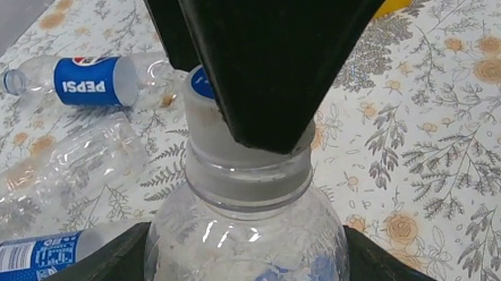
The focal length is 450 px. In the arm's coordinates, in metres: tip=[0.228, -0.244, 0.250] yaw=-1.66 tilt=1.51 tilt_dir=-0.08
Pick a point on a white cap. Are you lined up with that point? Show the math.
White cap: pixel (219, 163)
Going straight down, the gripper lands at: (247, 235)
Offset right in the image ≈ 0.003 m
Offset up in the image ≈ -0.013 m (as if seen from straight overhead; perspective puts the point's pixel above the landing spot)
Image right, in the arm's axes = (cos(yaw), sin(yaw)) = (cos(-1.66), sin(-1.66)) = (-0.089, -0.996)
Image up, in the arm's axes = (-sin(yaw), cos(yaw)) = (0.996, -0.089)
Move = offset right * image right + offset up * image up = 0.003 * (-0.089, -0.996) + (-0.013) * (0.996, -0.089) = (-0.013, -0.002) m
Goal = tip + move = (0.228, -0.244) + (-0.013, -0.002) = (0.215, -0.246) m
Length of the move = sqrt((-0.013)^2 + (-0.002)^2) = 0.013 m
Lined up (within 0.02 m)? 0.013 < 0.02, so yes
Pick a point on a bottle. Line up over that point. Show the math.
Bottle: pixel (246, 257)
Going straight down, the gripper lands at: (247, 235)
Offset right in the image ≈ 0.005 m
Offset up in the image ≈ -0.025 m
Image right, in the arm's axes = (cos(yaw), sin(yaw)) = (cos(-1.66), sin(-1.66)) = (-0.089, -0.996)
Image up, in the arm's axes = (-sin(yaw), cos(yaw)) = (0.996, -0.089)
Move = offset right * image right + offset up * image up = 0.005 * (-0.089, -0.996) + (-0.025) * (0.996, -0.089) = (-0.025, -0.003) m
Goal = tip + move = (0.228, -0.244) + (-0.025, -0.003) = (0.203, -0.247) m
Length of the move = sqrt((-0.025)^2 + (-0.003)^2) = 0.025 m
Lined up before moving (within 0.02 m)? 0.025 >= 0.02, so no
